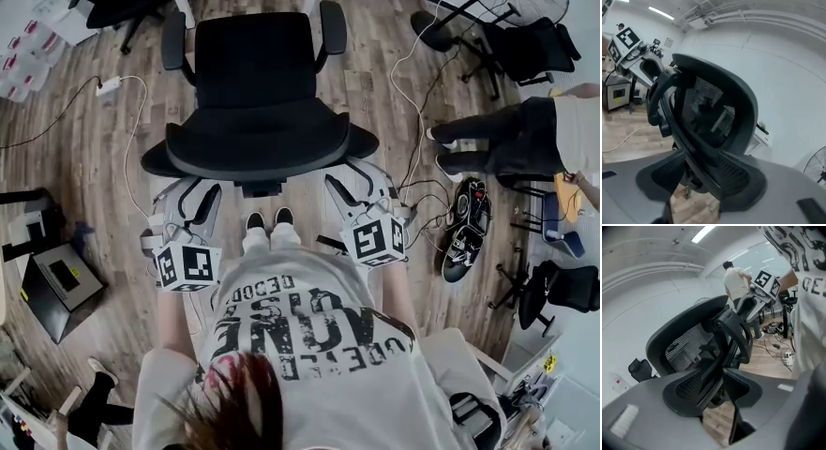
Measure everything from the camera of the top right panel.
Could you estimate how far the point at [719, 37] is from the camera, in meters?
About 2.25 m
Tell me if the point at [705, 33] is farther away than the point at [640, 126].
Yes
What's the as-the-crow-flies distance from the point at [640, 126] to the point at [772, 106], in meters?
About 2.31 m
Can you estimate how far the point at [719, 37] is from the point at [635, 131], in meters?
About 3.46 m
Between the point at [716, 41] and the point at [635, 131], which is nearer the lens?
The point at [635, 131]
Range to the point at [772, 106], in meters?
About 1.46 m
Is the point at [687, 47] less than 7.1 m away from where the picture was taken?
Yes
